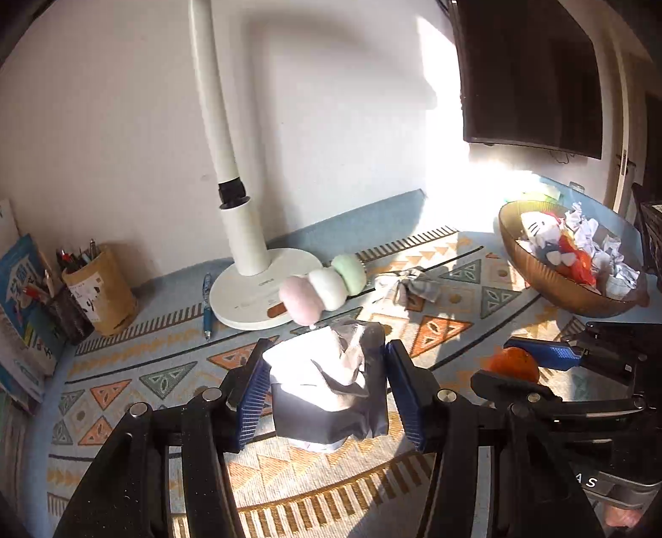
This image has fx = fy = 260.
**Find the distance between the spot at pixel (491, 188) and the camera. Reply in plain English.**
The spot at pixel (491, 188) has a depth from the camera of 526 mm.

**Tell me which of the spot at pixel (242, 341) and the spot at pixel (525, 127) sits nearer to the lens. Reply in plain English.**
The nearer to the camera, of the spot at pixel (242, 341) and the spot at pixel (525, 127), is the spot at pixel (242, 341).

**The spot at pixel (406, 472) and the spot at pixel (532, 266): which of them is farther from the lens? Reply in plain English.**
Between the spot at pixel (406, 472) and the spot at pixel (532, 266), the object deeper in the scene is the spot at pixel (532, 266).

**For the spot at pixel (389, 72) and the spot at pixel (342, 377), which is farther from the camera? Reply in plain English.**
Of the pair the spot at pixel (389, 72) and the spot at pixel (342, 377), the one farther out is the spot at pixel (389, 72).

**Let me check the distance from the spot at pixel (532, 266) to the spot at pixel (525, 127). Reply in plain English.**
A string stretched from the spot at pixel (532, 266) to the spot at pixel (525, 127) would measure 338 mm.

